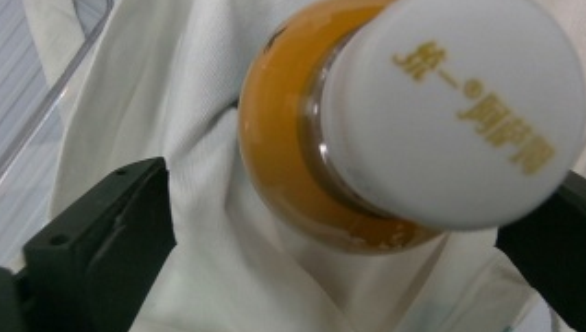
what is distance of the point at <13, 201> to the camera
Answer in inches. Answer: 7.7 inches
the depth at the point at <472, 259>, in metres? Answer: 0.177 metres
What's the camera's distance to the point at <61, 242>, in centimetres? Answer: 6.5 centimetres
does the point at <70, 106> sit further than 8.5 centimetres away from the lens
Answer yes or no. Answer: yes
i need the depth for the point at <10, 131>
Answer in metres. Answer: 0.196 metres
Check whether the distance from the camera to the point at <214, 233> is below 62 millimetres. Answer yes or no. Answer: no
